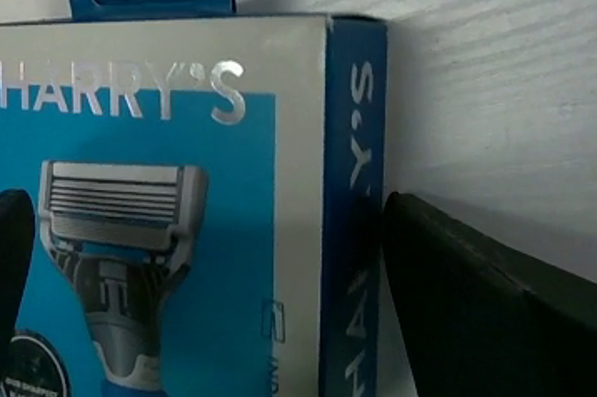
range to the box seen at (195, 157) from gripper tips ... 0.7 in
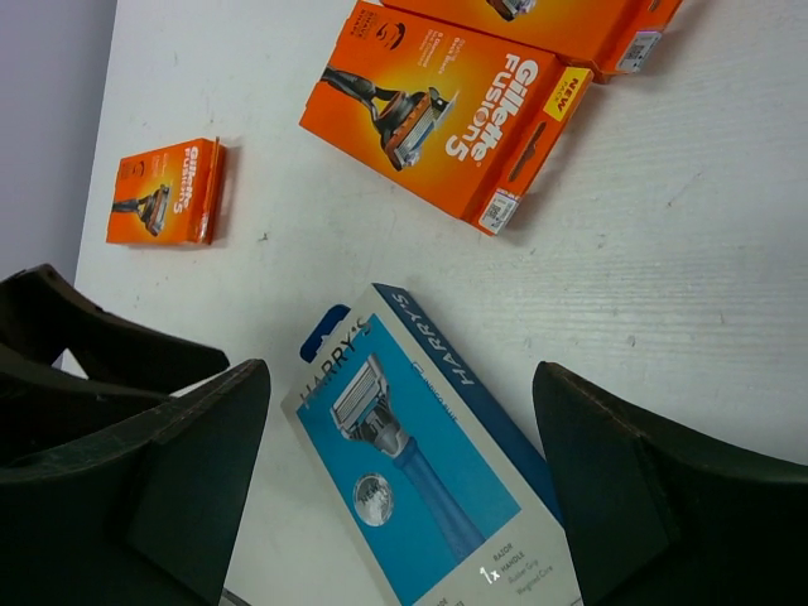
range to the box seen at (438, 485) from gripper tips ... 5.1 in
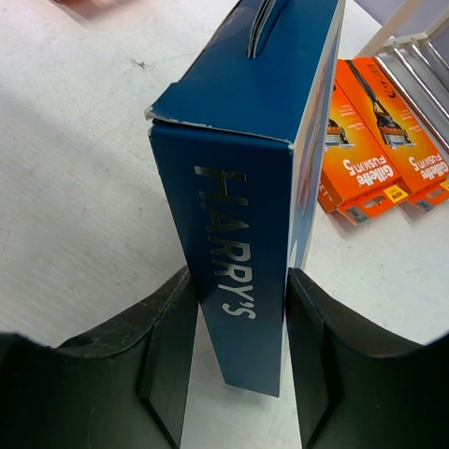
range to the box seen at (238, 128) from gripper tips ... 3.3 in
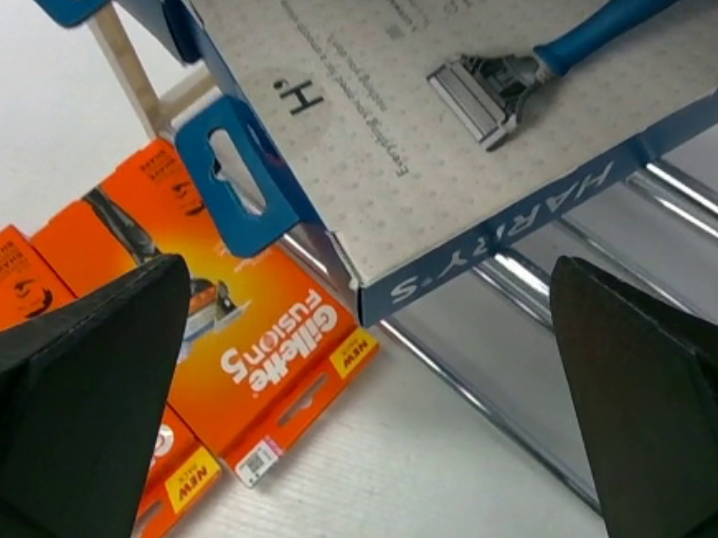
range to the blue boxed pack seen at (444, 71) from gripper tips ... 2.6 in
